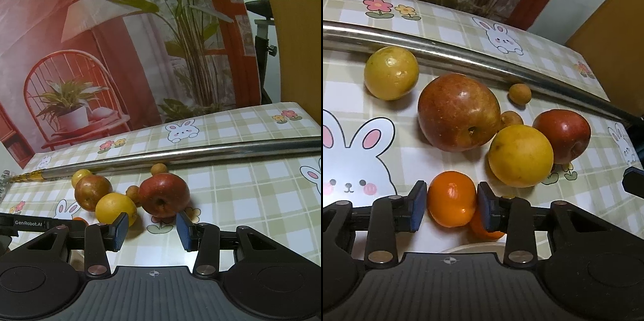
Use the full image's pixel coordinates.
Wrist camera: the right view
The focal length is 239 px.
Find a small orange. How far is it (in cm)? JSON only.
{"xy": [452, 196], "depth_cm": 13.7}
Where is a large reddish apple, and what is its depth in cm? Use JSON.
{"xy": [459, 113], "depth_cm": 15.8}
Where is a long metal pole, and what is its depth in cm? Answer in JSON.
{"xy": [423, 44], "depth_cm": 21.4}
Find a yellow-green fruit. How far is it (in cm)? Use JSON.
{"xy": [391, 73], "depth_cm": 17.2}
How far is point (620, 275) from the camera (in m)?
0.042
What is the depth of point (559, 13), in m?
0.843
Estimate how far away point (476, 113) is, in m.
0.161
